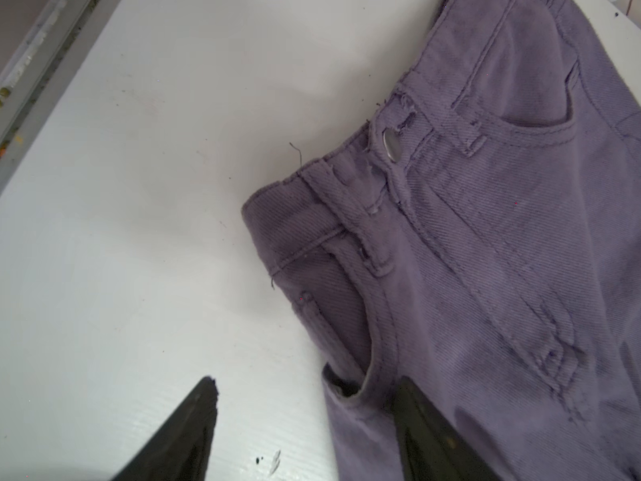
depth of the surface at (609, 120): 8.0 inches
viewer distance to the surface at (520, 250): 5.9 inches
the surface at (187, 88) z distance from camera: 5.7 inches
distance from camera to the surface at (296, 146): 6.2 inches
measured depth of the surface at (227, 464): 5.8 inches
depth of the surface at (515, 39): 6.2 inches
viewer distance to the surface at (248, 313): 6.0 inches
